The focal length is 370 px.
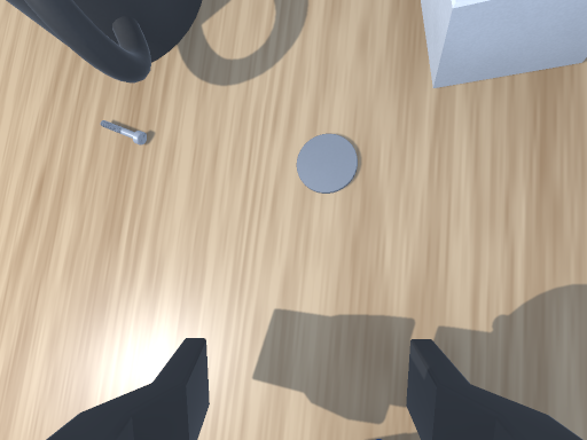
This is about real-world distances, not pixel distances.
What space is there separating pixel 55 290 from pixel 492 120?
0.603 feet

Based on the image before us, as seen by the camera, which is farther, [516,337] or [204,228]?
[204,228]

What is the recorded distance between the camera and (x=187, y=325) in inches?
5.56

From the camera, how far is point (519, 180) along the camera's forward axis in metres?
0.12

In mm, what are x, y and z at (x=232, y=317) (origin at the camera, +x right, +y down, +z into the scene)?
(-23, 36, 137)

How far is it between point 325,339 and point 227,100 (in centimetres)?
10.2

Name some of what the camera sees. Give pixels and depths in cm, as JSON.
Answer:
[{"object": "bolt", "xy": [135, 136], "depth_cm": 15.4}, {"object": "coin", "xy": [327, 163], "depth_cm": 13.6}]

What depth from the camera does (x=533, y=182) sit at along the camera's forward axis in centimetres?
12.0

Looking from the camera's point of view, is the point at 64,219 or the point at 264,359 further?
the point at 64,219

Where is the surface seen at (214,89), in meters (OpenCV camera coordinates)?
(-0.033, -0.054, 0.155)

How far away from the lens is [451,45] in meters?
0.11

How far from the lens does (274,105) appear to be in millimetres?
147

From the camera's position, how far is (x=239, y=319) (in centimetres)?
13.7

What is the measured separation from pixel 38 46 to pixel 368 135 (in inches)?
6.71

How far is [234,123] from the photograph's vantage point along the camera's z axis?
0.15 m

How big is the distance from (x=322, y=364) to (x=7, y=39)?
0.22 m

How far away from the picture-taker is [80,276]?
0.16 meters

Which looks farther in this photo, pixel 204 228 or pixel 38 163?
pixel 38 163
